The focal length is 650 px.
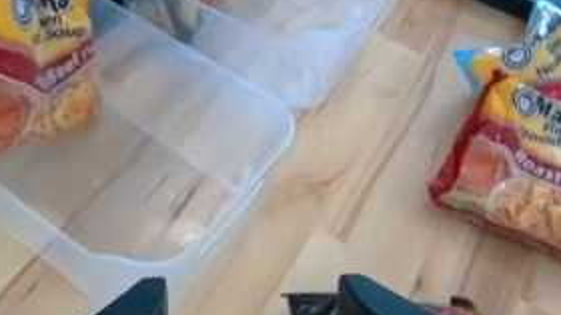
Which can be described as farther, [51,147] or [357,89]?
[357,89]

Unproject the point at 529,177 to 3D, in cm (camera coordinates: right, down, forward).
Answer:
(16.4, 1.4, 46.0)

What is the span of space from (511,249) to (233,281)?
196mm

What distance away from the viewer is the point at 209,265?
399 mm

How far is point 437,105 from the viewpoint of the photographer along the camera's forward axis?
545 mm

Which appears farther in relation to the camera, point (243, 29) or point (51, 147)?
point (243, 29)

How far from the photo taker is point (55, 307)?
14.04 inches

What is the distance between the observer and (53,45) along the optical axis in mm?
370

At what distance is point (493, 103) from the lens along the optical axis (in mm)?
488

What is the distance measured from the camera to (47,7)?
0.36m

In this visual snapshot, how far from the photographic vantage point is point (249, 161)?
46.2 cm

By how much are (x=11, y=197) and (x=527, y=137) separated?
0.35 m

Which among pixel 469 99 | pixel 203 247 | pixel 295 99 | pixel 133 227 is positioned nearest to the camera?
pixel 203 247

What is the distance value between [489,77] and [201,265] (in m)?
0.26

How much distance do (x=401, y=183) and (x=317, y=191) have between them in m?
0.07

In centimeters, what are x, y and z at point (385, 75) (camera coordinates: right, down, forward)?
(8.4, -6.7, 55.7)

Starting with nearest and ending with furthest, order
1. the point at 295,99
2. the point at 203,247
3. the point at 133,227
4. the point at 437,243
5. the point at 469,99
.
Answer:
the point at 203,247
the point at 133,227
the point at 437,243
the point at 295,99
the point at 469,99

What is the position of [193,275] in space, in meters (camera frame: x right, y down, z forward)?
(-0.054, 0.072, 0.390)

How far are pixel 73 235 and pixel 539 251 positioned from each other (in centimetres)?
31.3

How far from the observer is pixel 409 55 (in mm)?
582

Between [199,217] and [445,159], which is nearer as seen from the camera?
[199,217]

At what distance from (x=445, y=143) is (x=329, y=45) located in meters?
0.12

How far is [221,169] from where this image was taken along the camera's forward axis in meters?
0.45
